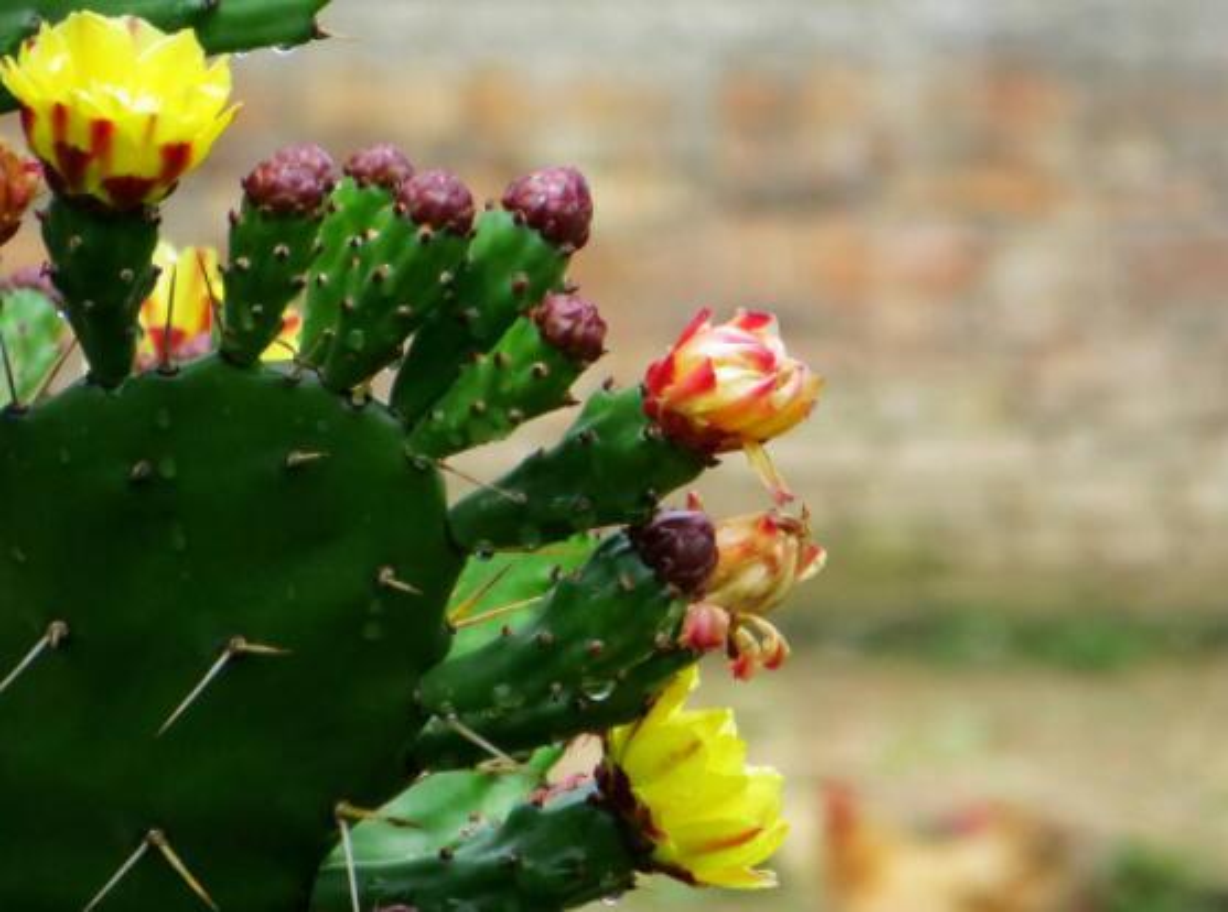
Work out how far the dark red bud tip at x=292, y=181 is from the camera's viewpoint. Answer in a sentence.
It's about 711 millimeters away.
Compute the norm of the vector from the dark red bud tip at x=292, y=181 to the yellow cactus flower at x=695, y=791. Tell me briefly.
Estimated: 119 millimeters.
Is the surface at x=184, y=487 less than 300 millimeters away from where the picture was taken? (yes/no)
No
distance from camera to the yellow cactus flower at x=695, y=791? Answer in a sentence.
The yellow cactus flower at x=695, y=791 sits about 741 millimeters away.
What is the direct line distance between the surface at x=184, y=487 and the surface at x=135, y=210? Tell me briefly.
Estimated: 48 millimeters.
Distance from the surface at x=276, y=754 to the surface at x=67, y=714? Tell me briefly.
About 34 millimeters apart.
If I'm looking through this camera, how far away is the surface at x=135, y=210? Answer in a sentence.
Its depth is about 705 millimeters.
Is the surface at x=67, y=714 less than 500 millimeters out from the lens? (yes/no)
No
